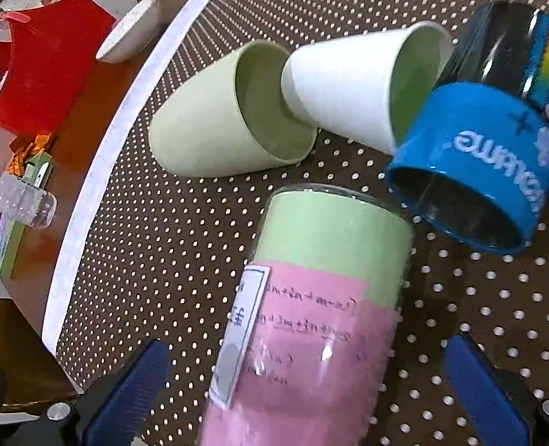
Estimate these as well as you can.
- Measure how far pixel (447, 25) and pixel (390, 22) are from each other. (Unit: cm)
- The 3D distance between pixel (447, 25) and pixel (390, 22) comes to 4.7 cm.
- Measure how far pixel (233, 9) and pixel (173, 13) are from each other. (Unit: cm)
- The 3D distance between pixel (233, 9) and pixel (173, 13) comes to 24.5 cm.
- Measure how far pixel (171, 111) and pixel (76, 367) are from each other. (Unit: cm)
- The 3D distance between pixel (171, 111) and pixel (76, 367) comes to 26.9 cm.
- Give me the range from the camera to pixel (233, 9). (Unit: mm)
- The distance from the camera to pixel (233, 9) is 395 mm.
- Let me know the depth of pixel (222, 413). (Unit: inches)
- Seen from the camera, pixel (222, 413) lies at a depth of 4.4 in.
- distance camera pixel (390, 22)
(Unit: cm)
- The z-distance from the camera to pixel (390, 22) is 22.9 cm.
